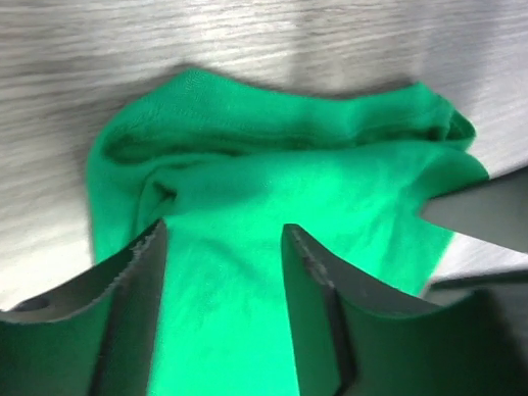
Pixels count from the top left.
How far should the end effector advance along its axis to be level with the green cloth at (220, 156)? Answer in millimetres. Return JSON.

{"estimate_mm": 27}

